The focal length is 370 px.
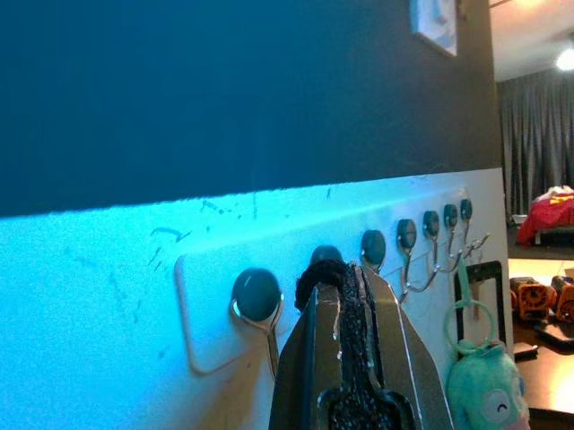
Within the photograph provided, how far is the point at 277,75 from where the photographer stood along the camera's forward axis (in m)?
0.152

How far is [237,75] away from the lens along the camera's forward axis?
0.447ft

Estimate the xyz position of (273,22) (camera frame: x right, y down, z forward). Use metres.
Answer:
(-0.007, -0.080, 0.152)

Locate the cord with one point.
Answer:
(345, 300)

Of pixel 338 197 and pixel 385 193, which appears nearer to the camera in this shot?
pixel 338 197

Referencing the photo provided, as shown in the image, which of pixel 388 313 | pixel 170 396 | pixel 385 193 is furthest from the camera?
pixel 385 193

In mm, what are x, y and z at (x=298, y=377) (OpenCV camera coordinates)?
(2, 31, 69)

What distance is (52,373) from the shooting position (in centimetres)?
8.7

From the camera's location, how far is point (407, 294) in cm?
23.4

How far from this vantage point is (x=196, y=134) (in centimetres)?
12.1

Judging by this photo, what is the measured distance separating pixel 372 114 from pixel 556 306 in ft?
3.033

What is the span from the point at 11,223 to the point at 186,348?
58 millimetres

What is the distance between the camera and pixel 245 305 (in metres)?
0.122

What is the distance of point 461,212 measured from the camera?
30.7cm

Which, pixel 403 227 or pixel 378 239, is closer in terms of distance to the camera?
pixel 378 239

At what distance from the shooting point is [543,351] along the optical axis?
0.744 m

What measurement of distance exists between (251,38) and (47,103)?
0.080 m
